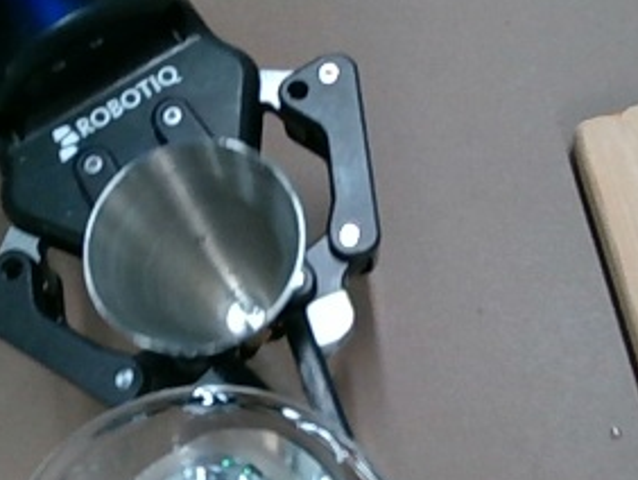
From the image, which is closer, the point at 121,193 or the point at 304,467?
the point at 304,467

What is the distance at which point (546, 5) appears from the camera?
33.4 cm

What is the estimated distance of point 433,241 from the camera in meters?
0.316

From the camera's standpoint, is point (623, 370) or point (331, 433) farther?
point (623, 370)

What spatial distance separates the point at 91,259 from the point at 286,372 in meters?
0.139

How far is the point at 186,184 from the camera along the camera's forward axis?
0.631ft

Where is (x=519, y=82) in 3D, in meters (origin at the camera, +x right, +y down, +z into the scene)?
(0.074, -0.058, 0.328)

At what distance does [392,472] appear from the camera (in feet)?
0.971

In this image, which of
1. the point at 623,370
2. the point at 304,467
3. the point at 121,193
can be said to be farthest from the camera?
the point at 623,370

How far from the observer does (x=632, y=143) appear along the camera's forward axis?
0.294m

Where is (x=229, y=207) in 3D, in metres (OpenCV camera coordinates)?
(-0.020, -0.007, 0.192)

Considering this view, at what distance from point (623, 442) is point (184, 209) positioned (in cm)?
17.2

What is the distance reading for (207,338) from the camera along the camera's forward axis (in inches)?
7.25

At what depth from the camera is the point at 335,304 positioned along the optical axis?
0.205 meters

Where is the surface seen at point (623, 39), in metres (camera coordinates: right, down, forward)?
(0.111, -0.073, 0.324)

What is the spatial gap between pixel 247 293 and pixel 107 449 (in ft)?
0.204

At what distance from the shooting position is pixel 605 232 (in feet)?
0.953

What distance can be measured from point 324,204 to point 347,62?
11.8 centimetres

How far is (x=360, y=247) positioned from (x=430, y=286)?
0.114 meters

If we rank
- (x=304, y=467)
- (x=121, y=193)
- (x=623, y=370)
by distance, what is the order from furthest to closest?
(x=623, y=370) → (x=121, y=193) → (x=304, y=467)

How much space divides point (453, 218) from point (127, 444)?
203mm

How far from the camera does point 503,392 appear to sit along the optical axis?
0.296 meters
